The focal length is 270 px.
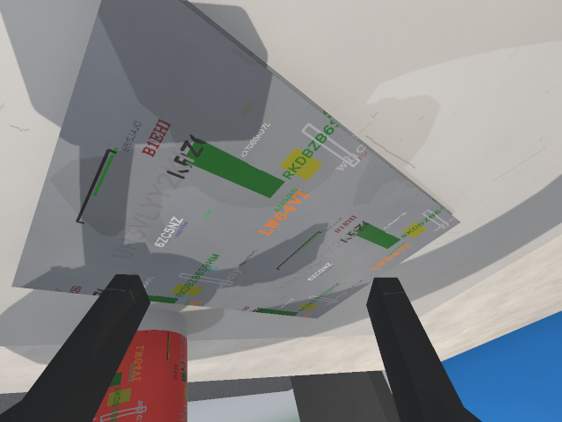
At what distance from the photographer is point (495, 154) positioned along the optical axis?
0.507 feet

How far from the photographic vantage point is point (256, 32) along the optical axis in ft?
0.275

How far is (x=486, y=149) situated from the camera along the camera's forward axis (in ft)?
0.490

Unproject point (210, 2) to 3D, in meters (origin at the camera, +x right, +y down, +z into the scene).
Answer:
(-0.020, -0.059, 0.076)

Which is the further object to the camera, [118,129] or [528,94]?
[528,94]

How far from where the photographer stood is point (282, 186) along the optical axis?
0.121 m

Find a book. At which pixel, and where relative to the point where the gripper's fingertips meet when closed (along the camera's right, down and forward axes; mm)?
[212,178], offset (-18, -44, 4)

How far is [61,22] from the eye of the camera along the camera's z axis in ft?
0.235

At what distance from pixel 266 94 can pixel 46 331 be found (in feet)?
0.679

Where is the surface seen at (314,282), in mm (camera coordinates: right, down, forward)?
(25, 52, 196)

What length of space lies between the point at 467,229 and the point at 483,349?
71.2 centimetres

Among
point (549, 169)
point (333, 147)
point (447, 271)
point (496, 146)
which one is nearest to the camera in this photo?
point (333, 147)

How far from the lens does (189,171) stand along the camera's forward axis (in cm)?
10.3

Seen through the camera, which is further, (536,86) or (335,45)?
(536,86)

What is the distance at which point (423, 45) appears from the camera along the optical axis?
3.91 inches

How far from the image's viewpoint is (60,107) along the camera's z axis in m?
0.086

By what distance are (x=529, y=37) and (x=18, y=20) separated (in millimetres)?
173

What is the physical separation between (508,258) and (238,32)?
0.342 meters
